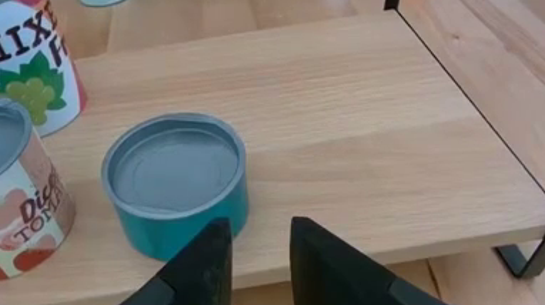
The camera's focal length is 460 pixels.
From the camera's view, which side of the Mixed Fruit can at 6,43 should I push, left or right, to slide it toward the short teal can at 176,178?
Left
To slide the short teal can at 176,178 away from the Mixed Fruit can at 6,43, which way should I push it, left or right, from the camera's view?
Right
